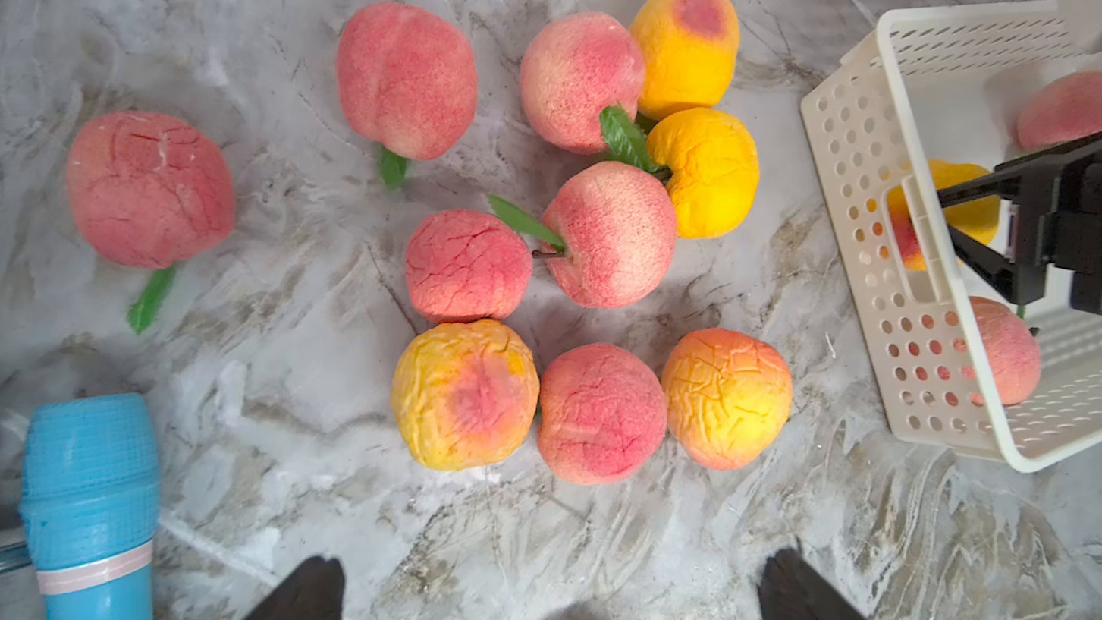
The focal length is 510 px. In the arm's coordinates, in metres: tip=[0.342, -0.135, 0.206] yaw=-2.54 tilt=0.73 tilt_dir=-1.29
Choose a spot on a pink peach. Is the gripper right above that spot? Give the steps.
Pink peach: at (603, 402)
Going straight down, the gripper lands at: (456, 467)
Gap right in the image ≈ 0.060 m
Gap up in the image ≈ 0.031 m
Image right, in the arm's axes = (cos(yaw), sin(yaw)) = (cos(-2.54), sin(-2.54)) = (-0.824, -0.566)
Image up, in the arm's axes = (-sin(yaw), cos(yaw)) = (0.566, -0.824)
Move = gap right × image right + gap up × image up = 0.060 × (-0.824, -0.566) + 0.031 × (0.566, -0.824) = (-0.032, -0.060) m
Target = tip + move = (0.342, -0.135) + (-0.032, -0.060) = (0.310, -0.195) m
Distance to move = √((-0.032)² + (-0.060)²) = 0.068 m
Lined up (within 0.02 m)? 0.068 ≥ 0.02, so no
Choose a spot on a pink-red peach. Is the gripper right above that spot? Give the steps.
Pink-red peach: at (466, 257)
Going straight down, the gripper lands at: (456, 467)
Gap right in the image ≈ -0.005 m
Gap up in the image ≈ 0.094 m
Image right, in the arm's axes = (cos(yaw), sin(yaw)) = (cos(-2.54), sin(-2.54)) = (-0.824, -0.566)
Image up, in the arm's axes = (-sin(yaw), cos(yaw)) = (0.566, -0.824)
Move = gap right × image right + gap up × image up = -0.005 × (-0.824, -0.566) + 0.094 × (0.566, -0.824) = (0.057, -0.075) m
Target = tip + move = (0.342, -0.135) + (0.057, -0.075) = (0.399, -0.210) m
Distance to move = √(0.057² + (-0.075)²) = 0.094 m
Lined up (within 0.02 m)? 0.094 ≥ 0.02, so no
